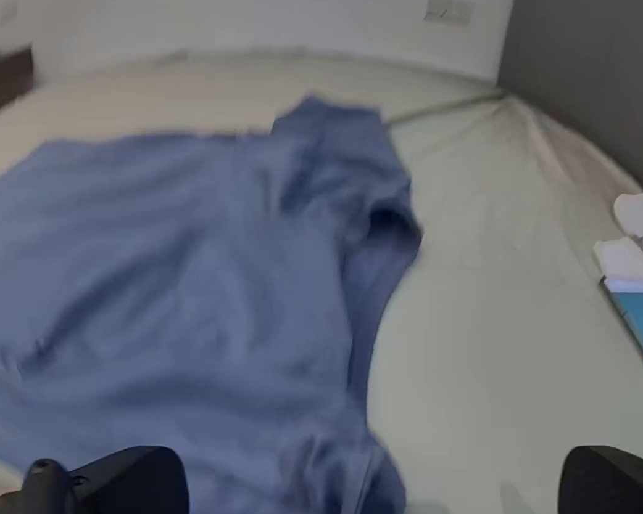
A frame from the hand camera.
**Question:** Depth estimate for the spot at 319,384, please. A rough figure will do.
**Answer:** 18cm.

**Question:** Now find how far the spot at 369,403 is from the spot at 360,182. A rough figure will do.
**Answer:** 23cm.

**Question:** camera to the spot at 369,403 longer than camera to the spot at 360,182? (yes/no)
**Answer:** No.

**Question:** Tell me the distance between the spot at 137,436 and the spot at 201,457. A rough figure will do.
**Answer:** 5cm.

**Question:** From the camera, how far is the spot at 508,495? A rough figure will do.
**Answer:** 13cm.

